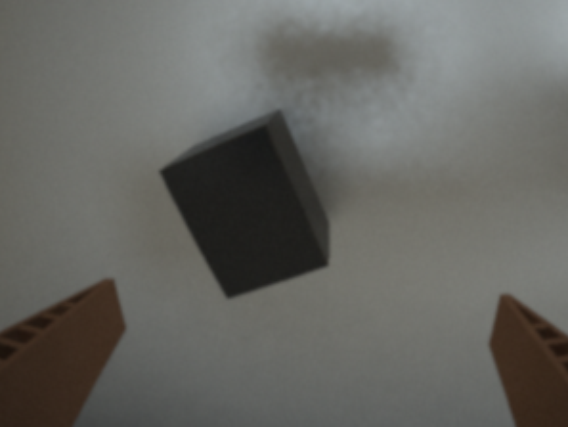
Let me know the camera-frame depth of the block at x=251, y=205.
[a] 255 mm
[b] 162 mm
[b]
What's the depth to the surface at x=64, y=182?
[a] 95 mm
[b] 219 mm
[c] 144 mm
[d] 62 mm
[b]
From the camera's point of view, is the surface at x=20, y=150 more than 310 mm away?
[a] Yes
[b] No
[b]
